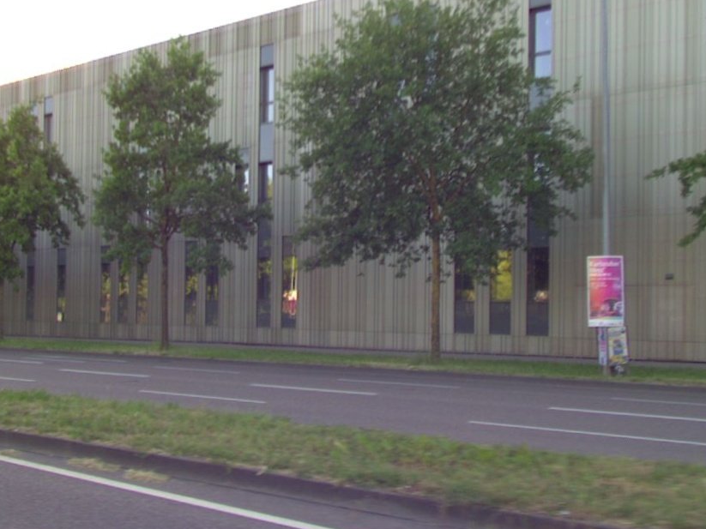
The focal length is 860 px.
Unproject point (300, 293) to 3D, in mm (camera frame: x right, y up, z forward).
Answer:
(-2141, -1130, 34018)

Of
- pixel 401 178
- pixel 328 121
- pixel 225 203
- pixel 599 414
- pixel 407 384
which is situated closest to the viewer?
pixel 599 414

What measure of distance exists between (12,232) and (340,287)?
13.0 metres

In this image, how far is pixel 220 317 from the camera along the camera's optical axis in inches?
1428

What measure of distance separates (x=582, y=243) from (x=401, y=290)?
6.65 metres

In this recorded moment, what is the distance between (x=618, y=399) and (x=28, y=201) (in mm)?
24966

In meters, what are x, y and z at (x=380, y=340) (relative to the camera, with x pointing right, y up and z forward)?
(0.96, -2.75, 31.87)

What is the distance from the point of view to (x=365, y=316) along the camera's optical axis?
3229 cm

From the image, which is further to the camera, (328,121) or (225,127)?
(225,127)

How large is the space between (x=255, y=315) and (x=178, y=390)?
20.5 m

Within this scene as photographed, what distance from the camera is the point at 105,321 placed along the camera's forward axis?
40400mm

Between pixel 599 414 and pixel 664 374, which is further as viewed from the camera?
pixel 664 374

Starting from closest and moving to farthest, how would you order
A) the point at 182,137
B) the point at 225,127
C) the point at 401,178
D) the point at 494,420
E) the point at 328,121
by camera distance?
the point at 494,420 < the point at 328,121 < the point at 401,178 < the point at 182,137 < the point at 225,127

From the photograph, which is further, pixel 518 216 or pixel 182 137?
pixel 182 137

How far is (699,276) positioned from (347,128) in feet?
37.2

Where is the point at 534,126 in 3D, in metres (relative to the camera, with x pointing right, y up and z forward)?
(4.41, 3.29, 21.80)

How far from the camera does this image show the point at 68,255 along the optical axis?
4213 centimetres

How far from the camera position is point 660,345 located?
2658cm

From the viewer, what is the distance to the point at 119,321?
39764mm

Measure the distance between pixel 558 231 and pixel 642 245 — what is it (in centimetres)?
493

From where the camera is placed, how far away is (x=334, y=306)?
108 ft

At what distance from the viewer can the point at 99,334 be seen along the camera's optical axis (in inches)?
1598

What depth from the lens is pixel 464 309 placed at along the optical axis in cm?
3007
